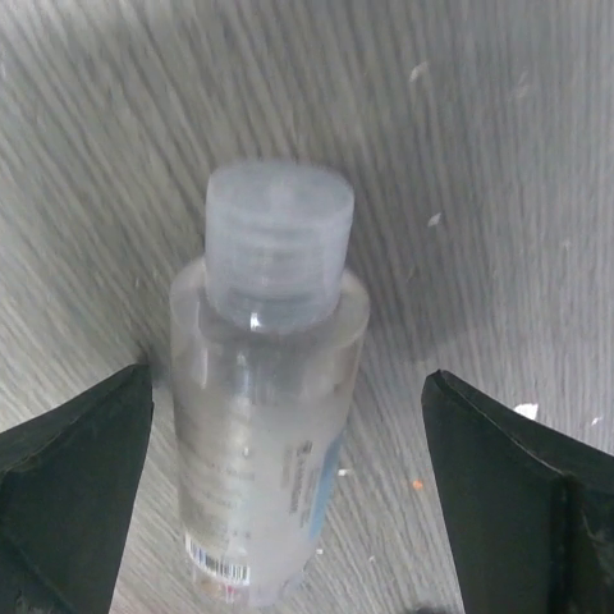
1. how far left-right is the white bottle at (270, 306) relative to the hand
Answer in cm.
left by 0.2
